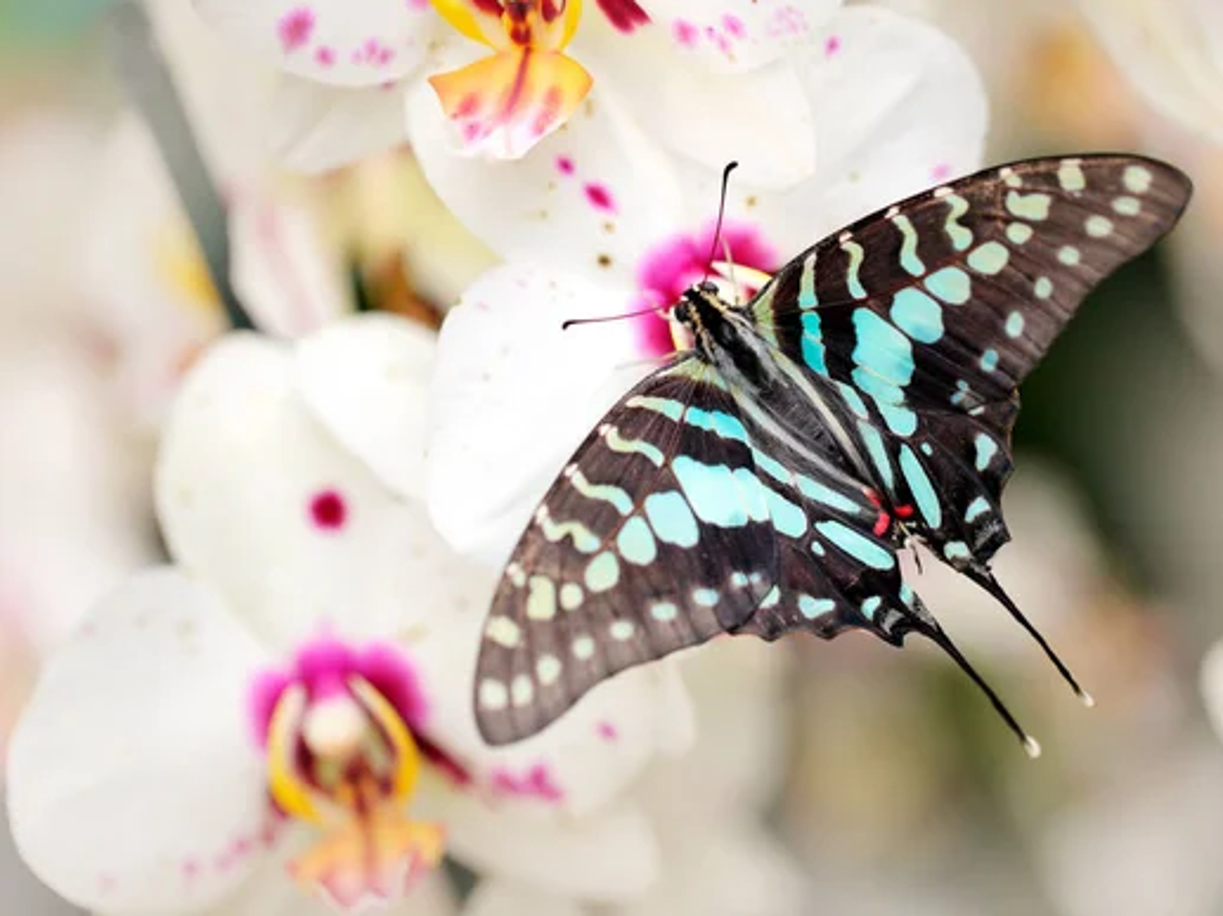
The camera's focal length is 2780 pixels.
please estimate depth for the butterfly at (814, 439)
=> approximately 23.2 cm
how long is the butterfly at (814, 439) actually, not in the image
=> approximately 7.2 cm
